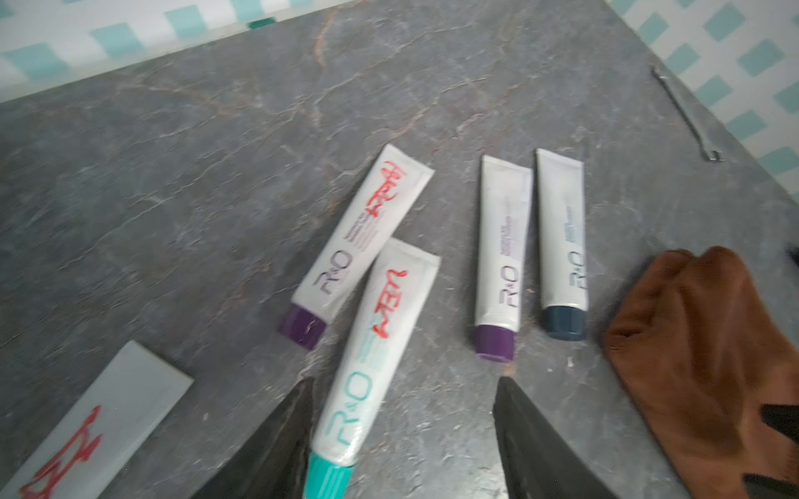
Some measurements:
Q: open gripper how much for the white toothpaste tube at (398, 177) in cm? Digits only.
A: 3
Q: In the real world, how long is the white toothpaste tube at (398, 177) in cm? Digits only.
A: 16
Q: Checking: how far is the white toothpaste tube at (398, 177) from my camera right now in cm? Digits only.
A: 23
Q: Is the purple cap at (492, 337)'s width under 4.4 centimeters? Yes or no?
A: Yes.
